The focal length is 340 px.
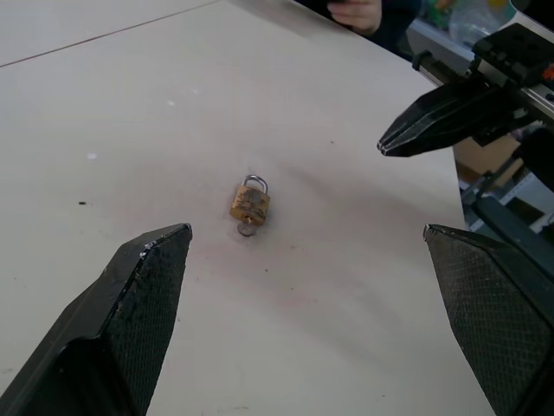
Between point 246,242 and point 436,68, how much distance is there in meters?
0.16

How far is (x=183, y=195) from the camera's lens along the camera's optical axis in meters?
0.22

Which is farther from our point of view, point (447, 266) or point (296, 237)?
point (296, 237)

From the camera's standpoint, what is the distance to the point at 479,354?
0.08 meters

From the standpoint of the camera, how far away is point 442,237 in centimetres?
9.3

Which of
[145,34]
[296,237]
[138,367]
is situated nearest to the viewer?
[138,367]

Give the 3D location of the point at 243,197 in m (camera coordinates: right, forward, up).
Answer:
(-0.021, 0.221, 0.007)

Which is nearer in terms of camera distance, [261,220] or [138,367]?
[138,367]

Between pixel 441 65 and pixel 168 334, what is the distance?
215mm

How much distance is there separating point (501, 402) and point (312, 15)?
27.06 inches

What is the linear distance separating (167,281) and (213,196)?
0.479 feet

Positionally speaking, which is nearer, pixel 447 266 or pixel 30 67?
pixel 447 266

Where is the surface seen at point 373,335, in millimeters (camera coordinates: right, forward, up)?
(55, 194, -73)

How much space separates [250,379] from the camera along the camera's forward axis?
0.15 m

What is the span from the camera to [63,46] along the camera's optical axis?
0.28 metres

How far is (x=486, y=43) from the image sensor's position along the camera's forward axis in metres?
0.18

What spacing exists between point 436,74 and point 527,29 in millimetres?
46

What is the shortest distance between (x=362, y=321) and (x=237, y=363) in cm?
8.1

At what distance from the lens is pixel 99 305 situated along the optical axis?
0.201 feet

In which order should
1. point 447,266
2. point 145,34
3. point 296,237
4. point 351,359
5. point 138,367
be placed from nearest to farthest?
point 138,367 < point 447,266 < point 351,359 < point 296,237 < point 145,34

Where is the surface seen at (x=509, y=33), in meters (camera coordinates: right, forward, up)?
(0.122, 0.177, 0.092)

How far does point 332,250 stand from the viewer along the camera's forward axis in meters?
0.23

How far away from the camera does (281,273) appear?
0.20 meters
